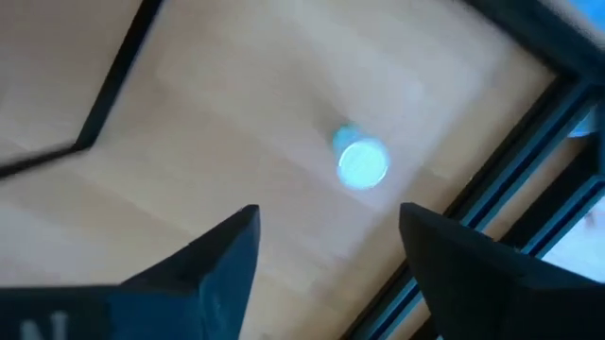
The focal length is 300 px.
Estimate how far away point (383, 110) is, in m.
0.211
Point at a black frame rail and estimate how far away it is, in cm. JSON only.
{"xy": [492, 197], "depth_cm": 21.3}
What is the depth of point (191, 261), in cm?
6.6
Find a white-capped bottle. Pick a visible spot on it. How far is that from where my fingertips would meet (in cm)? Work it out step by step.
Where the fingertips would meet: pixel (330, 218), depth ≈ 10.9 cm
White-capped bottle: pixel (362, 163), depth ≈ 15.6 cm
Ahead = object depth - fingertip depth = 15.6 - 10.9 = 4.7 cm
Right of the fingertips ≈ 2.1 cm
Down from the fingertips ≈ -2.0 cm
Total distance = √(ahead² + right² + down²) = √(4.7² + 2.1² + (-2.0)²) = 5.5 cm
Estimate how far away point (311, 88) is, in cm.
20.7
